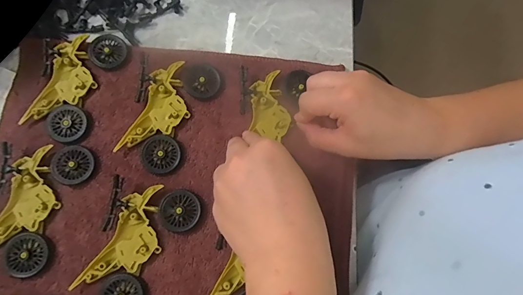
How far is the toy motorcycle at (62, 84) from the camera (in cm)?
33.7
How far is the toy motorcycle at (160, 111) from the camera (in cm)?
32.4
